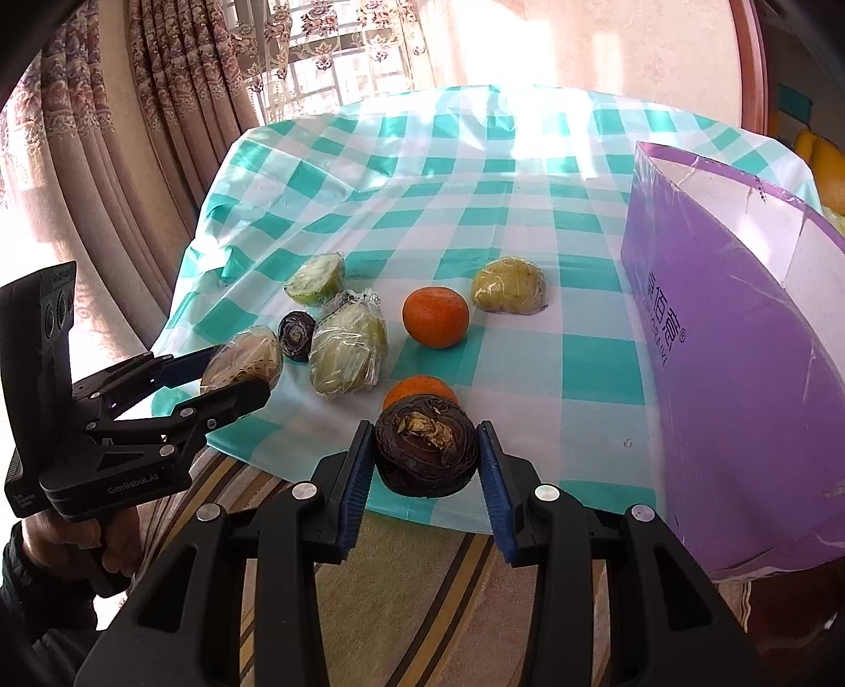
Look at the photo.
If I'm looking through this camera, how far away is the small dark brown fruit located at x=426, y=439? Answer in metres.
0.106

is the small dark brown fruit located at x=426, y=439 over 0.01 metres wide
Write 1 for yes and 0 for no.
1

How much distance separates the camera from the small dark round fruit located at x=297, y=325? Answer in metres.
0.239

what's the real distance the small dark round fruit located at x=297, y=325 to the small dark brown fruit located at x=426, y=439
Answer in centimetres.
17.3

